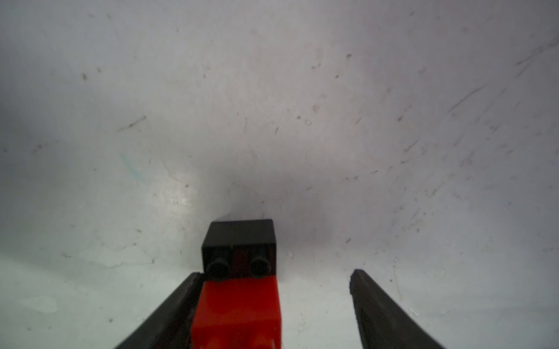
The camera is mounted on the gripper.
To grab the red brick at column 238, row 311, do I steer left or right?
=> left
